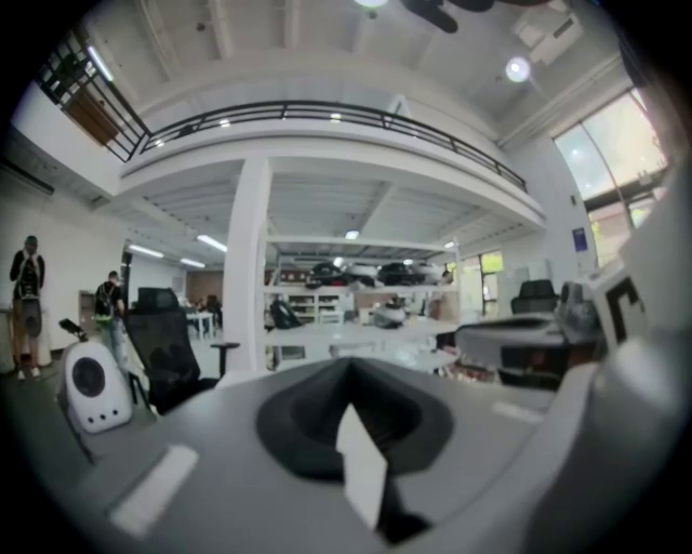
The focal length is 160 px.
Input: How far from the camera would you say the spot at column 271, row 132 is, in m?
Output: 1.167 m
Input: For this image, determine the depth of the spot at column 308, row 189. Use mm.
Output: 2138 mm
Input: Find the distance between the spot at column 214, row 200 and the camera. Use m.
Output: 2.029 m
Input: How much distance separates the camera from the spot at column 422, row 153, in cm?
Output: 145.5 cm
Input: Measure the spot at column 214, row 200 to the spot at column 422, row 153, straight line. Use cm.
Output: 299.3 cm
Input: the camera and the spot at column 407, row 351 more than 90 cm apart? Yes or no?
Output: yes
